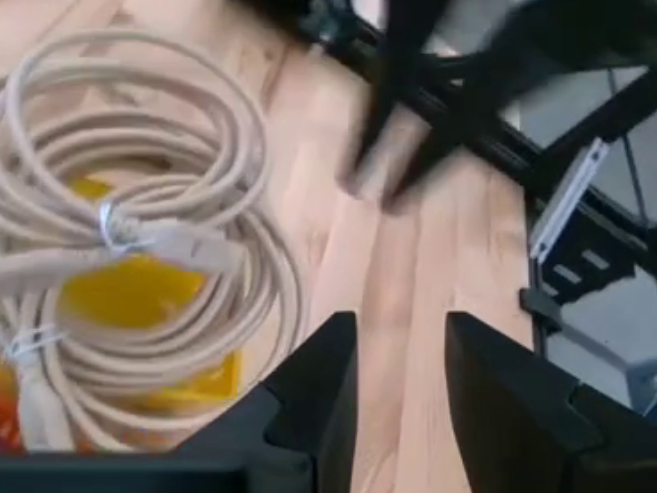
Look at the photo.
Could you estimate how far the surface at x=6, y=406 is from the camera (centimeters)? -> roughly 25.7 cm
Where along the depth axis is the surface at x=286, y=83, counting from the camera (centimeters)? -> roughly 55.7 cm
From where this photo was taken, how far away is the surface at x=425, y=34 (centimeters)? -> roughly 14.1 cm
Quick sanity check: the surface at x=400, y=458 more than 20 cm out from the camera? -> yes
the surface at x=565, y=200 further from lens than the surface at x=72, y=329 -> yes
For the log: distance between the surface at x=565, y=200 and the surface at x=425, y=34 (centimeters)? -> roughly 56.5 cm
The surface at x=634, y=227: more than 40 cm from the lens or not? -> yes
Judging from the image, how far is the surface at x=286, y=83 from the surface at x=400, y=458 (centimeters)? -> roughly 35.3 cm
